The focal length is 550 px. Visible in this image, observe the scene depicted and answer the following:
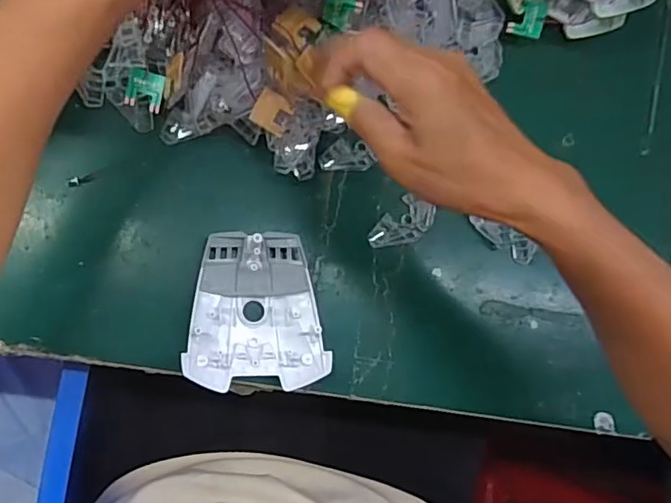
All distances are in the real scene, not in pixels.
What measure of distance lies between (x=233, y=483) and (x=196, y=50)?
0.339m

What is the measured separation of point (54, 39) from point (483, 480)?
1012mm

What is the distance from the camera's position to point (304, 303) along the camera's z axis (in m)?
0.402

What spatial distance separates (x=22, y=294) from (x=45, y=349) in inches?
1.61

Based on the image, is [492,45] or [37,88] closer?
[37,88]

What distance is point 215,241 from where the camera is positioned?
1.283ft

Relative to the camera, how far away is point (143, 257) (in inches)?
15.28

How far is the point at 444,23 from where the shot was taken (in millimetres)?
449

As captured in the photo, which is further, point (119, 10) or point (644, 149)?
point (644, 149)

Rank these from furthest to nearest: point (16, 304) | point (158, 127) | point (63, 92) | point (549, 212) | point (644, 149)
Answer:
point (644, 149), point (158, 127), point (16, 304), point (549, 212), point (63, 92)

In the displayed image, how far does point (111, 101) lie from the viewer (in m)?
0.387

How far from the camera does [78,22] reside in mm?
238

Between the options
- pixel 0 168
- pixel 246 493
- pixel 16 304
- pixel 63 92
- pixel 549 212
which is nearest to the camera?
pixel 0 168

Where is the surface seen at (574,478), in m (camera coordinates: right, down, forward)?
(0.384, 0.376, 0.932)

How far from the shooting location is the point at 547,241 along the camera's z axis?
30.5 cm

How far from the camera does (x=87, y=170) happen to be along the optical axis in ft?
1.248

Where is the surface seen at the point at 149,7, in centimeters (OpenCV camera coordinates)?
(-12.6, -16.0, 37.7)

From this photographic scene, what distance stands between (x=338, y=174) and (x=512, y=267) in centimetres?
15.7

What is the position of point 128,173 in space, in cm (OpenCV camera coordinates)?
(-15.0, -5.5, 38.9)

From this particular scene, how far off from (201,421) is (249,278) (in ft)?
0.814

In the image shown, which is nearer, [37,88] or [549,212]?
[37,88]

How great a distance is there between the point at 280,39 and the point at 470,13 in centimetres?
15.7

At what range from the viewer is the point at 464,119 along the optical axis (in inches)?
11.49
